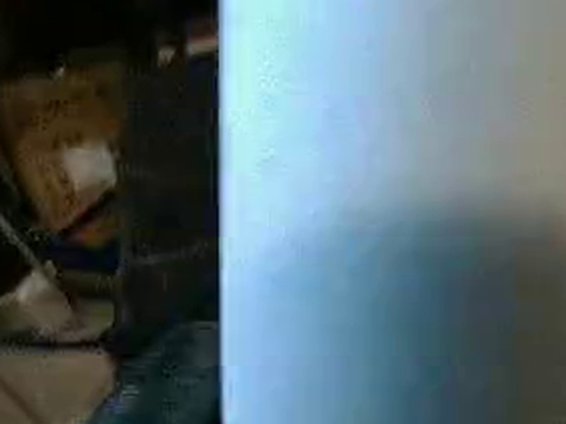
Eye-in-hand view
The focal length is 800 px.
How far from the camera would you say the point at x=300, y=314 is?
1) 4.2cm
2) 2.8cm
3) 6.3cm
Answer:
3
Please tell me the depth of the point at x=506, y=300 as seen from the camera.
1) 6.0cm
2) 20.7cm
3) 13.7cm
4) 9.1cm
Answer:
1
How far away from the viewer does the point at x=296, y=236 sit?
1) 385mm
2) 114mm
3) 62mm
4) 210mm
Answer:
3
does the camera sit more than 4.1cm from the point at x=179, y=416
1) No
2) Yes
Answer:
2
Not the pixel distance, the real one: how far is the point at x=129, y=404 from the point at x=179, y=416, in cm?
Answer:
0.5cm.
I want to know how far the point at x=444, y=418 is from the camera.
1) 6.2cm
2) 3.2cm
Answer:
1
